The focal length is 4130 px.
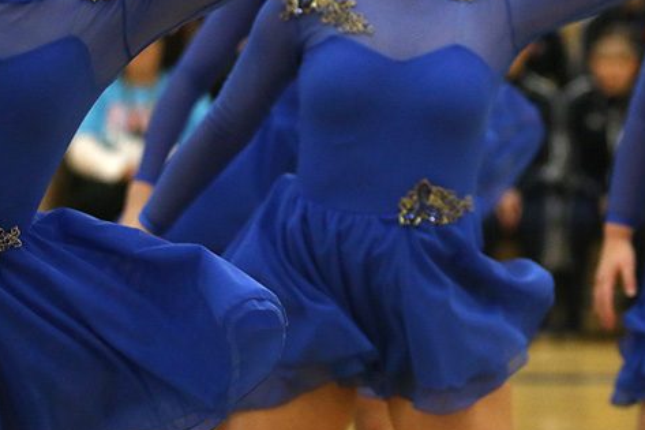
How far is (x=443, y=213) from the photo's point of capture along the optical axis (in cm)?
795

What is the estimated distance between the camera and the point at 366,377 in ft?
25.8

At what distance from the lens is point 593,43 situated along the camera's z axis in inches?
772

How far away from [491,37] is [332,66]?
12.4 inches

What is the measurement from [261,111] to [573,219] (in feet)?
34.5

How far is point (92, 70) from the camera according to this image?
650 cm

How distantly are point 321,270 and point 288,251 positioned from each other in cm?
10

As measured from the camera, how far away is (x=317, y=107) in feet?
26.4

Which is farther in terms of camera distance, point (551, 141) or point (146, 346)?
point (551, 141)

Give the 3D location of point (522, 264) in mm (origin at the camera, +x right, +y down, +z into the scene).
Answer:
(409, 100, 8412)

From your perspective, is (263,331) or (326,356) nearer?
(263,331)

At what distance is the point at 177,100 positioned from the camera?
917cm

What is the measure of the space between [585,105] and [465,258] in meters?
10.9

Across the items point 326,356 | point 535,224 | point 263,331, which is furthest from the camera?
point 535,224

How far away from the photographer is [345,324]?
7.77 metres

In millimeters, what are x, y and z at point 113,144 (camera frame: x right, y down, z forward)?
(-913, -310, 18059)

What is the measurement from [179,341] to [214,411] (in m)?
0.13

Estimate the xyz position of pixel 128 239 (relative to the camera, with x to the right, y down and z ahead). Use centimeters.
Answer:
(-31, 4, 664)

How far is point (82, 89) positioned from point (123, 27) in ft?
0.38

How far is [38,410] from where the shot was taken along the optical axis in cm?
639

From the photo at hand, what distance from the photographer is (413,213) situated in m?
7.93

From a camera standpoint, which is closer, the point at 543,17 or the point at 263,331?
the point at 263,331

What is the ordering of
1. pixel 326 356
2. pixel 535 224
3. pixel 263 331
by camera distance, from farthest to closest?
pixel 535 224, pixel 326 356, pixel 263 331
